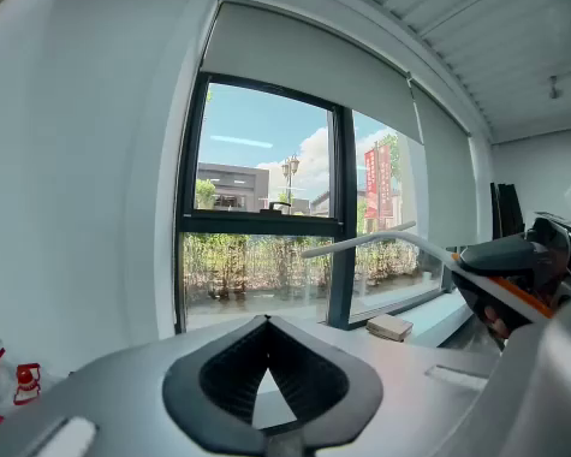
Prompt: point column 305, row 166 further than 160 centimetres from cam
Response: no

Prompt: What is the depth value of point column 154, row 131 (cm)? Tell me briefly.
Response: The camera is 42 centimetres from point column 154, row 131.

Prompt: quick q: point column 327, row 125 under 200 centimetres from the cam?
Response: yes

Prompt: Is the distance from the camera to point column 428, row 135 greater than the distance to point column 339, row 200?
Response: yes

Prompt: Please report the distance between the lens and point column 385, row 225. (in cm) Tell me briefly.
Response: The camera is 115 centimetres from point column 385, row 225.

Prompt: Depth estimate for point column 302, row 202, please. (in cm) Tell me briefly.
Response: Point column 302, row 202 sits about 98 centimetres away.

